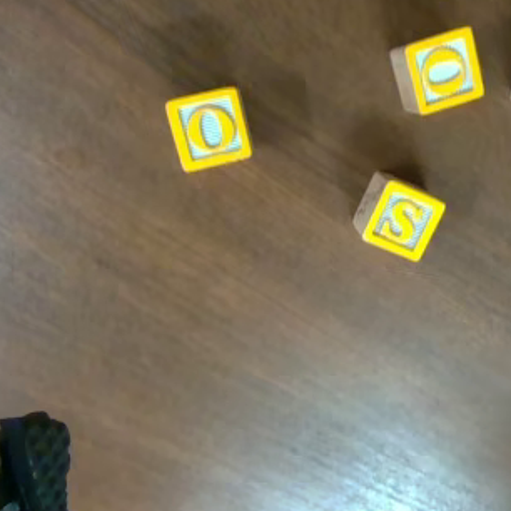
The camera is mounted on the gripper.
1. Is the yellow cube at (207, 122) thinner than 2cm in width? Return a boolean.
False
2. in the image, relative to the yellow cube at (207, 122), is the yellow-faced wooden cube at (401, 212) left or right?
Right
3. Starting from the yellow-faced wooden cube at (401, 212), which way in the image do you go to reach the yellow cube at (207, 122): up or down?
Up
